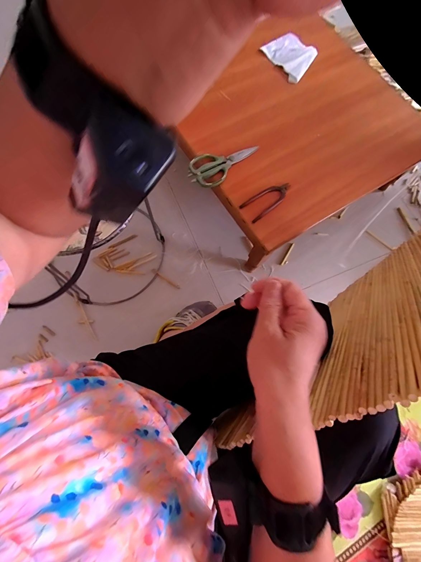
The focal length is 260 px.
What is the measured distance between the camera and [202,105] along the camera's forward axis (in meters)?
0.727

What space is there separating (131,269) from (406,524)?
0.976 metres

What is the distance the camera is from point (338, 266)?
34.90 inches

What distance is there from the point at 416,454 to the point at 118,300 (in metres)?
0.912

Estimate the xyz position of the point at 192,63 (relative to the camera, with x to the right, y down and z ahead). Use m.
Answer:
(-0.007, -0.083, 0.101)

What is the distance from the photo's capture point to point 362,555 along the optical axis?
0.639m

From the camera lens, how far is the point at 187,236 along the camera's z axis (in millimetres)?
870

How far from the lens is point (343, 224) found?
37.03 inches

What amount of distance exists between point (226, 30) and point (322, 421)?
325mm

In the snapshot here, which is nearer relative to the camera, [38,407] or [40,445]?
[40,445]

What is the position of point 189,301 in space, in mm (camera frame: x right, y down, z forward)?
(-66, 65, 812)

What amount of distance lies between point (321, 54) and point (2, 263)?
1.079 meters

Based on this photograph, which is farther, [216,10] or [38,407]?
[38,407]

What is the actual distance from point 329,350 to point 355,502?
0.537m

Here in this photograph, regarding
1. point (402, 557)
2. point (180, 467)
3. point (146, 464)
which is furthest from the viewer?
point (402, 557)

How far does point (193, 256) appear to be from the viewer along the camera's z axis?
2.800 feet

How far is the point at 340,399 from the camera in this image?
0.949 ft

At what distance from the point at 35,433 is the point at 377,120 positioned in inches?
40.98

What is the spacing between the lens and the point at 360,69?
840mm

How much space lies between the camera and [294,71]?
80.9cm

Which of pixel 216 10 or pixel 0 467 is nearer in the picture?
pixel 216 10

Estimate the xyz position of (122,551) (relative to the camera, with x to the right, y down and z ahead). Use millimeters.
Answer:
(-60, 183, 178)

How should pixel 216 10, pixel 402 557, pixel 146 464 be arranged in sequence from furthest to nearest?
1. pixel 402 557
2. pixel 146 464
3. pixel 216 10
